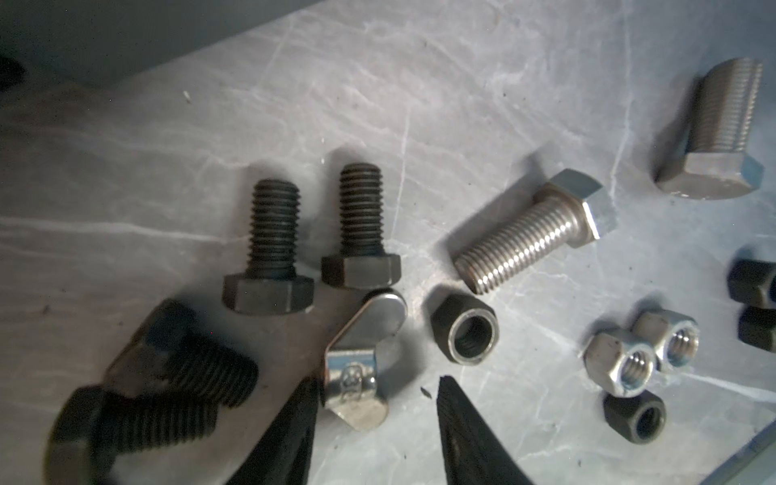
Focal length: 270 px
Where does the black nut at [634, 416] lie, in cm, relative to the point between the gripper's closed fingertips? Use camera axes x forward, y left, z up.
(2.5, -11.4, -2.3)
